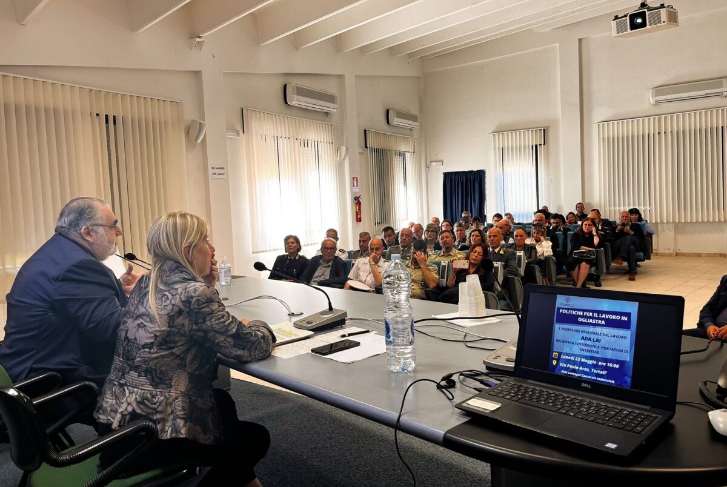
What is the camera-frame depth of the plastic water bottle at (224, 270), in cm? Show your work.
Opposite edges: (224, 256), (225, 284)
Actual size across the view ≈ 21.8 cm
Apparent size = √((225 - 224)² + (284 - 256)²) = 28 px
Focal length ≈ 570 px
Depth = focal length · actual size / apparent size = 570 · 21.8 / 28 = 443.8 cm
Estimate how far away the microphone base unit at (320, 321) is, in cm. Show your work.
Opposite edges: (294, 326), (347, 314)
Actual size across the view ≈ 24.9 cm
Apparent size = √((347 - 294)² + (326 - 314)²) = 54 px
Depth = focal length · actual size / apparent size = 570 · 24.9 / 54 = 262.8 cm
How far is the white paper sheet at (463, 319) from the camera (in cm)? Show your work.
Opposite edges: (432, 316), (494, 323)
Actual size across the view ≈ 27.8 cm
Apparent size = √((494 - 432)² + (323 - 316)²) = 62 px
Depth = focal length · actual size / apparent size = 570 · 27.8 / 62 = 255.6 cm
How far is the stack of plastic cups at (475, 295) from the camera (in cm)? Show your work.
Opposite edges: (473, 274), (477, 317)
Actual size across the view ≈ 19.9 cm
Apparent size = √((477 - 473)² + (317 - 274)²) = 43 px
Depth = focal length · actual size / apparent size = 570 · 19.9 / 43 = 263.8 cm
